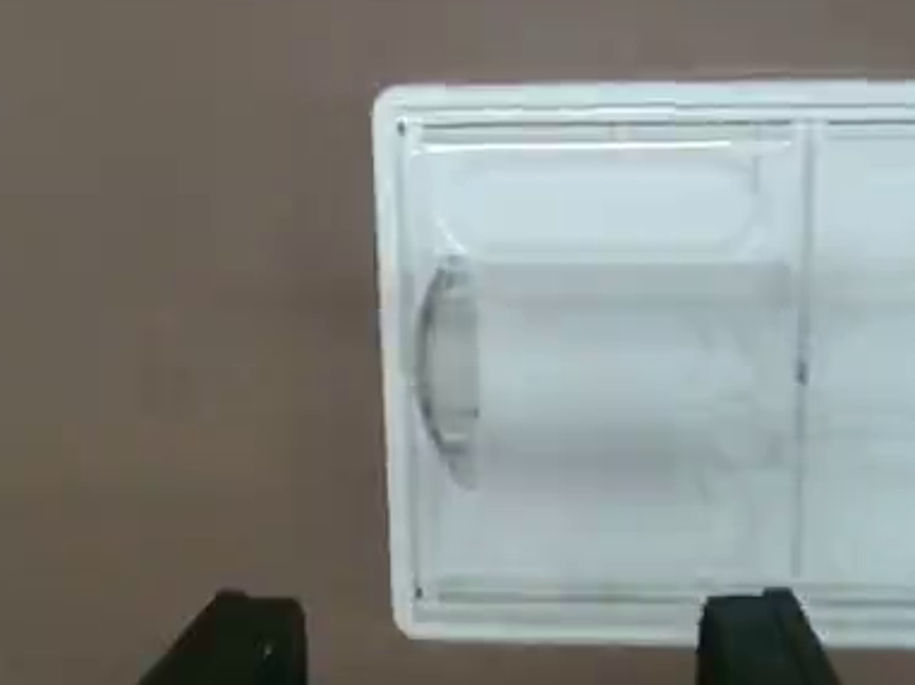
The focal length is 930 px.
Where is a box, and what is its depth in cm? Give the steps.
Pixel: (817, 365)
Edge pixels: (826, 82), (826, 640)
Apparent span = 640 - 82 = 558 px
Real span ~ 28.1 cm
Depth = focal length * real span / apparent span = 930 * 28.1 / 558 = 46.8 cm
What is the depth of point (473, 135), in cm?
44.9
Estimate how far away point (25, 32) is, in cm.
46.9
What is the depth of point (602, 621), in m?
0.484
